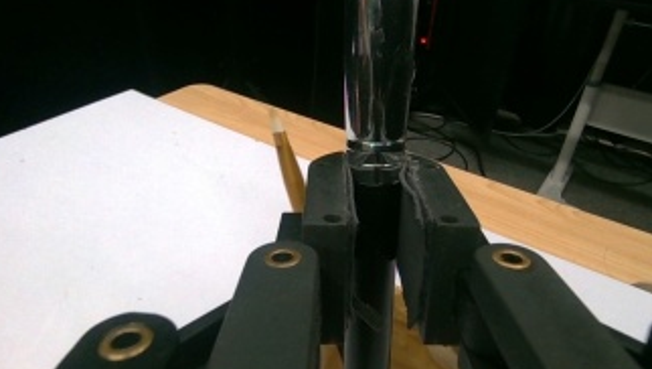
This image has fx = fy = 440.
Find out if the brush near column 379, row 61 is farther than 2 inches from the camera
yes
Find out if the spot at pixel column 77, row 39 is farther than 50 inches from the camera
no
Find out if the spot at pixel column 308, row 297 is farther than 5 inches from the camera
no
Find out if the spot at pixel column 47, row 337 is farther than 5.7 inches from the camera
yes
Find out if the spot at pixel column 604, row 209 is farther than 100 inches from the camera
no
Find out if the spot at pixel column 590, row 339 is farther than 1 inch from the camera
yes
